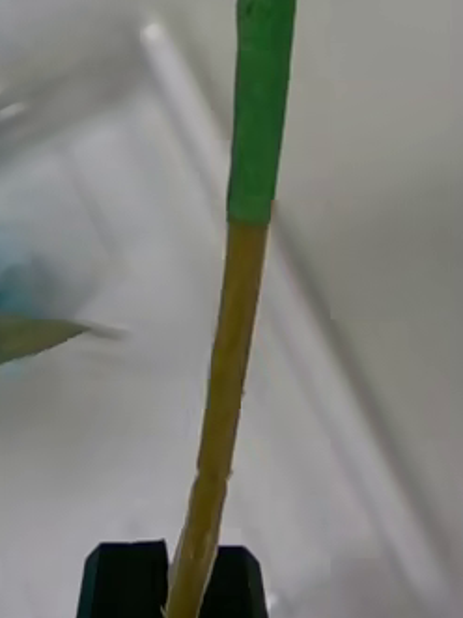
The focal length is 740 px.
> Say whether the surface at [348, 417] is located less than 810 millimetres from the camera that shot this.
yes
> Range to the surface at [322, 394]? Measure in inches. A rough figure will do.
Approximately 15 inches.
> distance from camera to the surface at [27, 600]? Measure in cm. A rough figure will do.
Roughly 37 centimetres from the viewpoint.
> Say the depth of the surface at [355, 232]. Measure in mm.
Its depth is about 367 millimetres.
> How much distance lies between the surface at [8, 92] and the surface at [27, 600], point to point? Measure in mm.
Straight line: 246 millimetres.
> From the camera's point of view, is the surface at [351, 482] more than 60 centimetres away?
no
